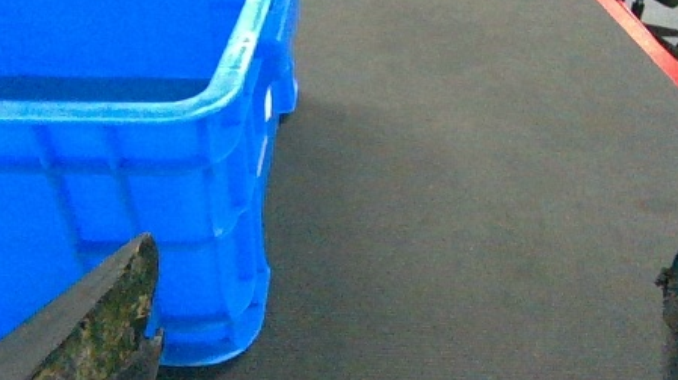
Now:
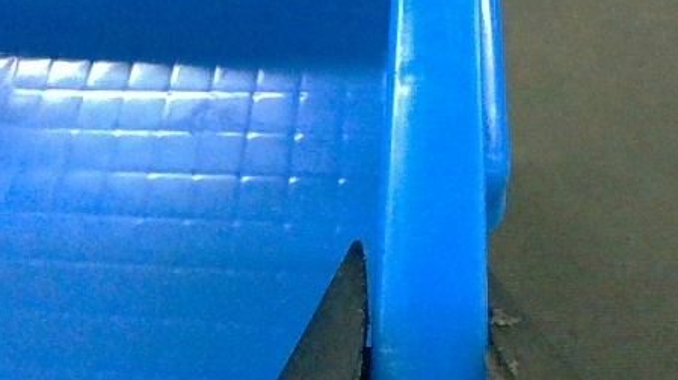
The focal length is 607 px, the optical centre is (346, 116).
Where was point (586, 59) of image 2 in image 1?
[558, 81]
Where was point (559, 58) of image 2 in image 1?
[536, 78]
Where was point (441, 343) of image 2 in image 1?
on the gripper
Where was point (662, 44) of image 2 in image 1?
[620, 76]
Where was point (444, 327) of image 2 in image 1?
on the gripper
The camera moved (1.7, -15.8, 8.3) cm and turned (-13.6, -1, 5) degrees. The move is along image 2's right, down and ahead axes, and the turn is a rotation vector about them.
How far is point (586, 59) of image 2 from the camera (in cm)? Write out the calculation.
Match in image 1: (558, 81)
Lens distortion: small
With the camera's turn undone = (558, 81) rotated by (13.6, 1, -5) degrees = (570, -89)
Disparity in y = -89 − 59 = -148 px
Pixels from centre = -89 − 116 = -205 px
Depth = (focal length × move down − pixels from centre × move ahead) / disparity = (607 × (-15.8) − (-205) × 8.3) / (-148) = (-9590.6 − (-1701.5)) / (-148) = -7889.1 / (-148) = 53.3 cm
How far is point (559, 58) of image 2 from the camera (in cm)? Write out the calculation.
Match in image 1: (536, 78)
Lens distortion: small
With the camera's turn undone = (536, 78) rotated by (13.6, 1, -5) degrees = (546, -90)
Disparity in y = -90 − 58 = -148 px
Pixels from centre = -90 − 116 = -206 px
Depth = (focal length × move down − pixels from centre × move ahead) / disparity = (607 × (-15.8) − (-206) × 8.3) / (-148) = (-9590.6 − (-1709.8)) / (-148) = -7880.8 / (-148) = 53.2 cm
